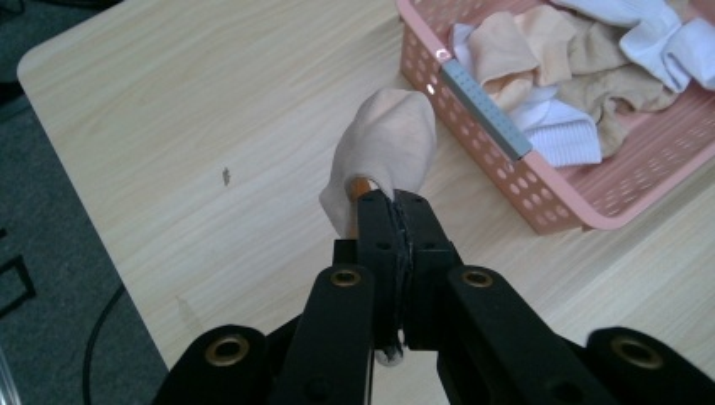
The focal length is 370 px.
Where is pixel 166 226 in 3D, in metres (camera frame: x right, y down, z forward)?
(-0.156, 0.020, 0.298)

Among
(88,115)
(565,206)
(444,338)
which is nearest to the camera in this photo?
(444,338)

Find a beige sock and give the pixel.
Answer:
(387, 145)

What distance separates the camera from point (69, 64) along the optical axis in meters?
0.339

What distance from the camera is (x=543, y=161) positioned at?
0.221 meters

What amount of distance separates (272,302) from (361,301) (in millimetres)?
232

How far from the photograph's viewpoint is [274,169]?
31.0cm

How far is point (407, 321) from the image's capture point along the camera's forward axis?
85mm

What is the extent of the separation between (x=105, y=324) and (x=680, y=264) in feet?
3.513

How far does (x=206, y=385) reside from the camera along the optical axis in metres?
0.052

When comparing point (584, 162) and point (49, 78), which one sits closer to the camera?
point (584, 162)

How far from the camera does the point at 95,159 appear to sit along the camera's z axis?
314mm

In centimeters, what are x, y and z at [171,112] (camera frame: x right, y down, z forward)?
(-16.6, -8.1, 32.5)

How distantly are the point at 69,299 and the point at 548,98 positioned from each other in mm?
1094

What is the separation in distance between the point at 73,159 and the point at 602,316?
1.486 feet

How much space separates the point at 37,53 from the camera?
1.123 feet

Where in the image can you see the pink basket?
(540, 194)

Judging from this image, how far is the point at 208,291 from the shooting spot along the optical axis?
0.284 m
